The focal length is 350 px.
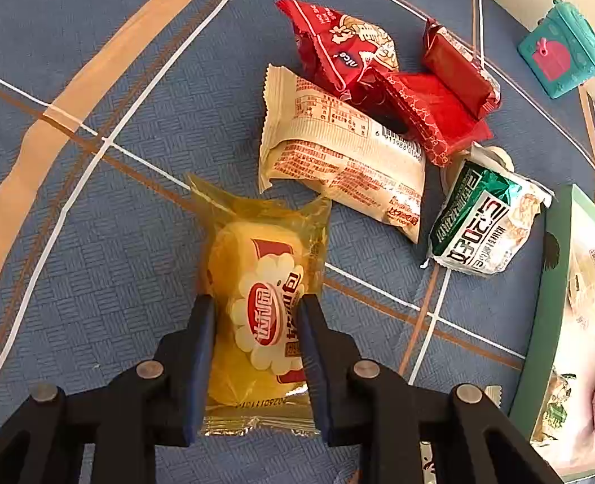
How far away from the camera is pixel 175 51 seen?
17.0cm

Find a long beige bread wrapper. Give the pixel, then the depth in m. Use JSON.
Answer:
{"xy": [339, 149], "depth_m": 0.142}

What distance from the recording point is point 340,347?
0.307ft

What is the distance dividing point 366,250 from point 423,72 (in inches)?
5.56

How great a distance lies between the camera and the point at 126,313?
0.463 ft

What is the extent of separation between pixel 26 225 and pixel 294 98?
5.68 inches

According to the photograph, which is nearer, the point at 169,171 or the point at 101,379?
the point at 101,379

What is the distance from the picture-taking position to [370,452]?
59 mm

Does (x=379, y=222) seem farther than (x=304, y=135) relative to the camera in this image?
Yes

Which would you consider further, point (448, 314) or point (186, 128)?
point (448, 314)

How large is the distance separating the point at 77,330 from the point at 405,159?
0.173 meters

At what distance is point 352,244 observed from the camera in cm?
17.9

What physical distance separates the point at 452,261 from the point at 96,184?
18.9cm

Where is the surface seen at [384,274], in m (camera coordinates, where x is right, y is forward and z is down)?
(0.047, 0.181, 0.017)

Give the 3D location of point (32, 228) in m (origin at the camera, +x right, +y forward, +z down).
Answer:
(-0.128, 0.133, -0.004)

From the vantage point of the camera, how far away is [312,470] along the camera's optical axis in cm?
15.1

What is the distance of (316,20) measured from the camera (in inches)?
6.15

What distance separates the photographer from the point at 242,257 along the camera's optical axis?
113 millimetres

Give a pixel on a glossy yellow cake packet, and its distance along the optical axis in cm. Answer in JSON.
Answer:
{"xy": [263, 308], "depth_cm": 11.1}

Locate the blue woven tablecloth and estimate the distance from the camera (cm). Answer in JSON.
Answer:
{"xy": [57, 55], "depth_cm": 14.8}
